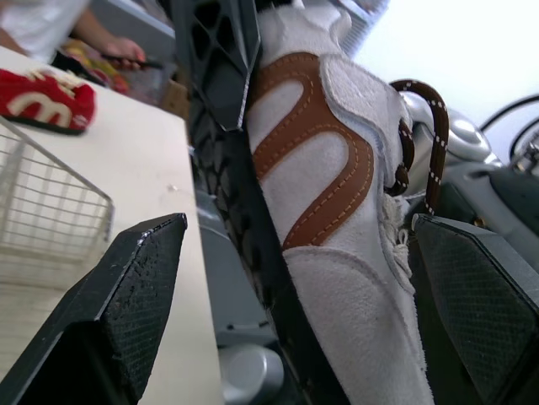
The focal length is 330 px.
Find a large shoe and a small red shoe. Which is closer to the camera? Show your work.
Large shoe: pixel (313, 219), depth ~ 9.0 cm
Small red shoe: pixel (42, 100), depth ~ 42.6 cm
Depths: 9.0 < 42.6
Answer: large shoe
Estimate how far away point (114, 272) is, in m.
0.06
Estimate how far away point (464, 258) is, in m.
0.08
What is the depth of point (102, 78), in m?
0.93
